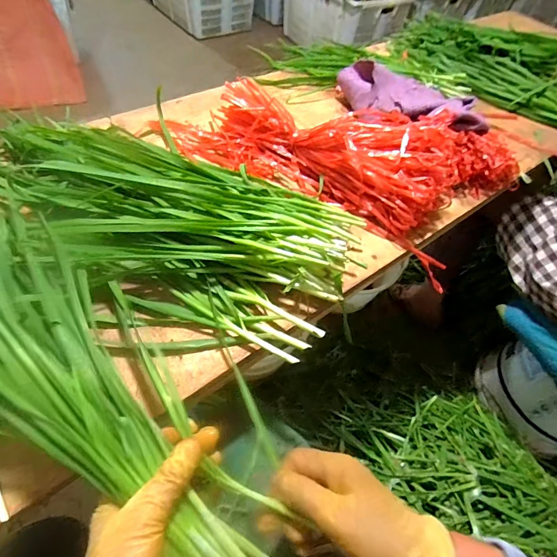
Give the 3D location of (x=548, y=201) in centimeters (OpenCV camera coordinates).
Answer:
(53.3, -15.3, 73.3)

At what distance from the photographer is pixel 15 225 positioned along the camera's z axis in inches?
14.52

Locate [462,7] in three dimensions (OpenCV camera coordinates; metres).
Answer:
(1.098, -1.614, 2.210)

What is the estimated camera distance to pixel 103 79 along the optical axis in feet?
6.144

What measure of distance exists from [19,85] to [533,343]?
220.0 cm

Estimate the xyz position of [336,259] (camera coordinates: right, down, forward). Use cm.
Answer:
(6.0, -2.0, 37.8)

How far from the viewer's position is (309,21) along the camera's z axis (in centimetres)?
207.8

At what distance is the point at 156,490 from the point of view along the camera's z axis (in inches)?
9.77

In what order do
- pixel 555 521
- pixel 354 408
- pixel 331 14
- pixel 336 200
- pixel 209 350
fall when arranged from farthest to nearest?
pixel 331 14 > pixel 354 408 > pixel 555 521 > pixel 336 200 > pixel 209 350

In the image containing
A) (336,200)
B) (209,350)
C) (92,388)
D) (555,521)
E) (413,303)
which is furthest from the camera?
(413,303)

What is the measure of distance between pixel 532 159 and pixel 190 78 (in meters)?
1.857

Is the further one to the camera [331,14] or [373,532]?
[331,14]

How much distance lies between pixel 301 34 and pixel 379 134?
2.078 m

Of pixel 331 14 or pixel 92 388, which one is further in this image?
pixel 331 14

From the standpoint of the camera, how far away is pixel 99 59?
1.949 m

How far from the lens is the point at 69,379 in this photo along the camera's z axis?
10.68 inches

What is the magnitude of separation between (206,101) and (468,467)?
759 millimetres

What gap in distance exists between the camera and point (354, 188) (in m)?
0.490

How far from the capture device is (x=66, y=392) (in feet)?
0.869

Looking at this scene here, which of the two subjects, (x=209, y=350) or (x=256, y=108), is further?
(x=256, y=108)

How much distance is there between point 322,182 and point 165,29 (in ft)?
7.611

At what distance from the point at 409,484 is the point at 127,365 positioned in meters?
0.505

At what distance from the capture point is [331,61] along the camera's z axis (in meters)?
0.769
